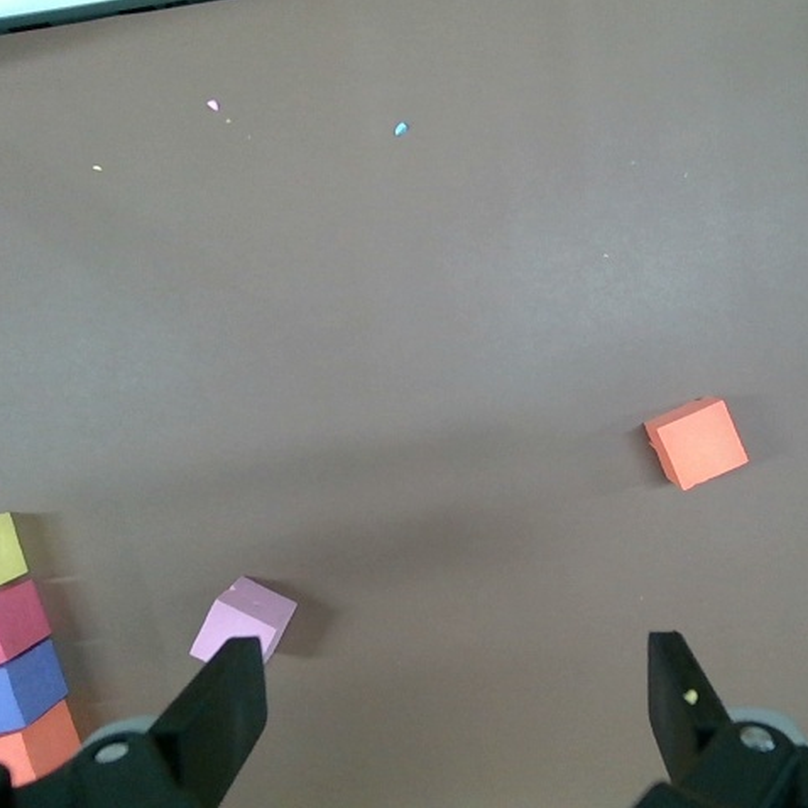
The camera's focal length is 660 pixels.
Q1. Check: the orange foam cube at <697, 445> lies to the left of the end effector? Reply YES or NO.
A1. NO

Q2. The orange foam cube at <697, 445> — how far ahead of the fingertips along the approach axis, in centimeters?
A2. ~39.1 cm

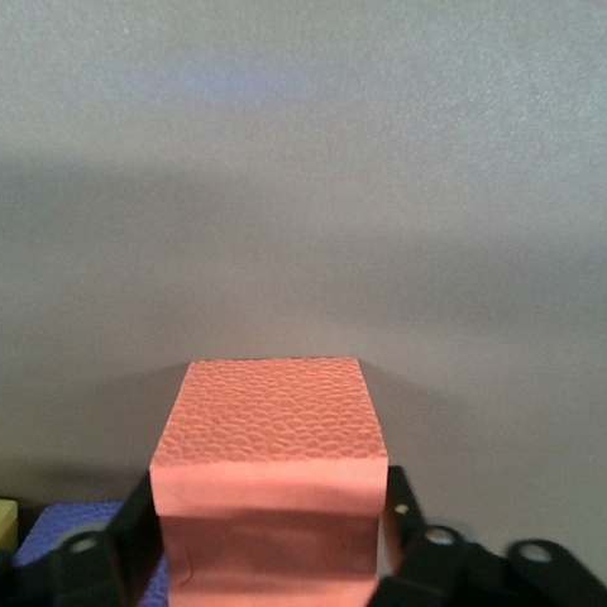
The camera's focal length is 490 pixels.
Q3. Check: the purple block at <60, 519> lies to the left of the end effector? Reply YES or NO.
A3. YES

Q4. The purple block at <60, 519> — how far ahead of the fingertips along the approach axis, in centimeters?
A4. ~1.7 cm

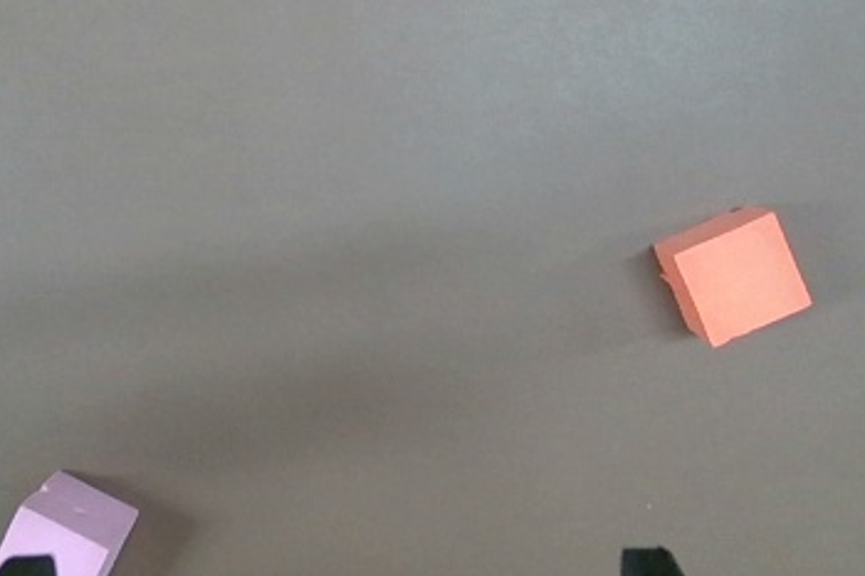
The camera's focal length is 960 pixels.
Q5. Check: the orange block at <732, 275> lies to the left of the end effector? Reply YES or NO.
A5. NO

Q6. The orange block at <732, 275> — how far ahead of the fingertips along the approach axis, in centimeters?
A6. ~37.6 cm

